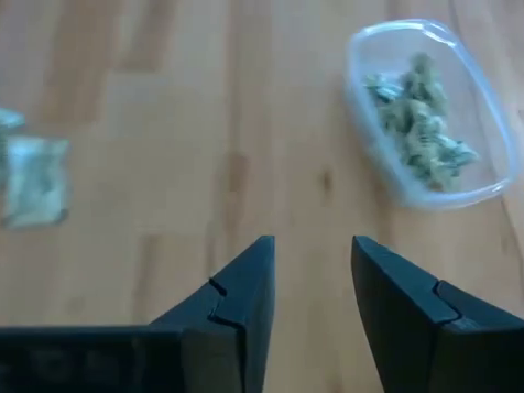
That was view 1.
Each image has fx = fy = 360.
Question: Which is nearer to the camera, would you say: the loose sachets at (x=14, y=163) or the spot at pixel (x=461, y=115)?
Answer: the loose sachets at (x=14, y=163)

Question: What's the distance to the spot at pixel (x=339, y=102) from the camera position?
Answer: approx. 28.9 cm

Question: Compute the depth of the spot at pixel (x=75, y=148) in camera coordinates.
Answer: approx. 25.8 cm

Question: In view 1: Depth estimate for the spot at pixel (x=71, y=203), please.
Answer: approx. 24.4 cm

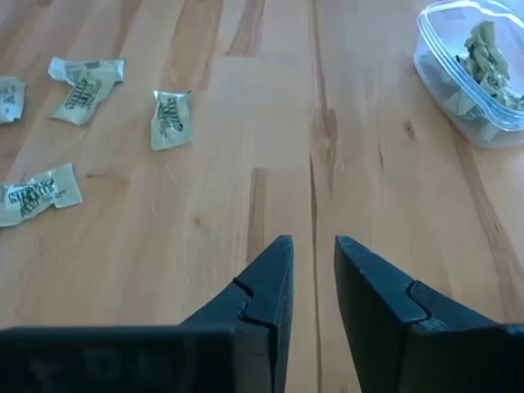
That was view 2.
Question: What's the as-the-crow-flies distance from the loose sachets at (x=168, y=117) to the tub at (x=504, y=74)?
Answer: approx. 28.0 cm

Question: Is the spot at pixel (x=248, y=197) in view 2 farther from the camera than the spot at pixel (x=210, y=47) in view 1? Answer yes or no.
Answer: no

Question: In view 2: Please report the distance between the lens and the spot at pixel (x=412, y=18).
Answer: approx. 37.1 cm

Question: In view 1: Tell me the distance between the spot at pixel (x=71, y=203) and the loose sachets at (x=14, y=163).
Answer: approx. 4.5 cm

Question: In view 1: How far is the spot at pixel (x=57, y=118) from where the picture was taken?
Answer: approx. 26.4 cm

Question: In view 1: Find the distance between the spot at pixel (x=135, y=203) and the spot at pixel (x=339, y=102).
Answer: approx. 17.4 cm

